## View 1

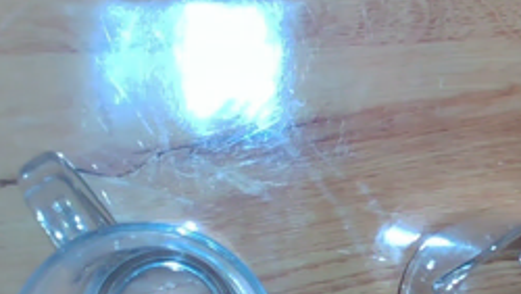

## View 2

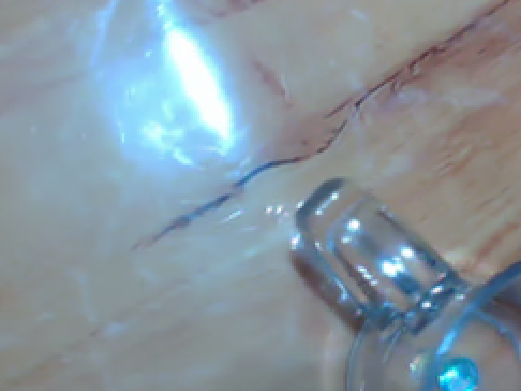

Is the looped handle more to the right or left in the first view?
left
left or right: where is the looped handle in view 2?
right
